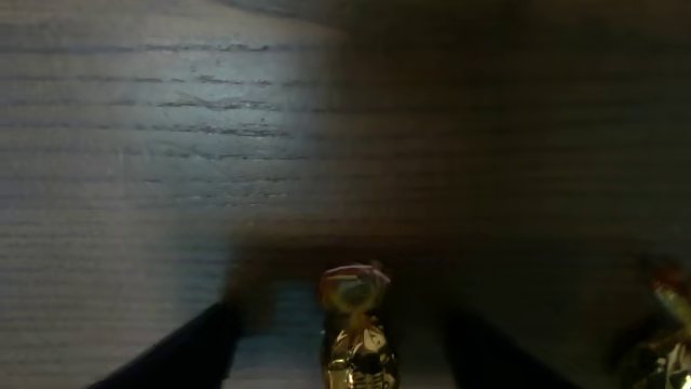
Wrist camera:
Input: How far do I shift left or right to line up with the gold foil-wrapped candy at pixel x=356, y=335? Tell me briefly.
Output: From here, 3mm to the right.
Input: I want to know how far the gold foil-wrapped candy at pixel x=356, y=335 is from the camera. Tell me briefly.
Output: I'd say 85mm.
